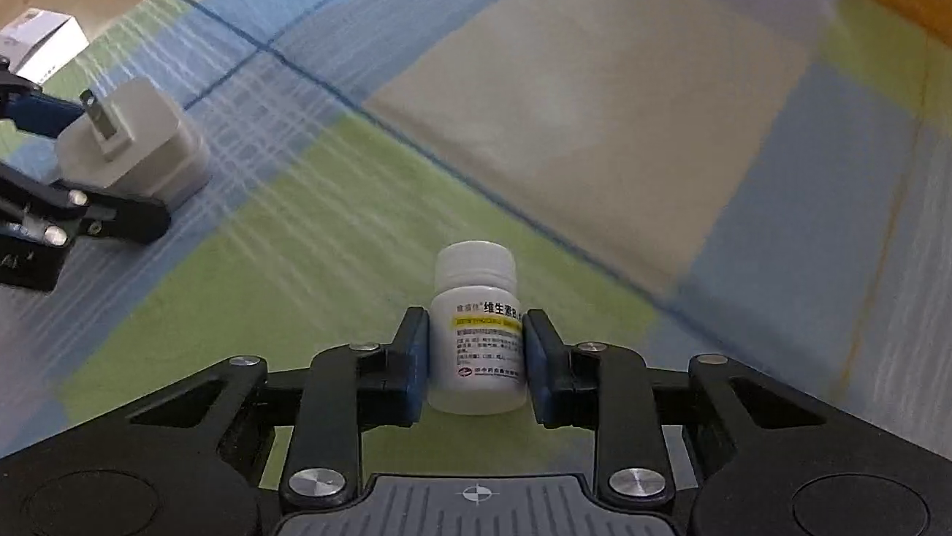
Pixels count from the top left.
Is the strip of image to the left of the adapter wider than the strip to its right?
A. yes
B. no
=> B.
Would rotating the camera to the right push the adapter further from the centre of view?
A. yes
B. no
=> A.
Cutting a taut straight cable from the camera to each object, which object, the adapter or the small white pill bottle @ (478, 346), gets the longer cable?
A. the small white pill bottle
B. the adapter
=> B.
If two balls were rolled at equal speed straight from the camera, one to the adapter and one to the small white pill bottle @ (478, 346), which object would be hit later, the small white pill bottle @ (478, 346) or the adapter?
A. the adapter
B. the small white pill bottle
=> A.
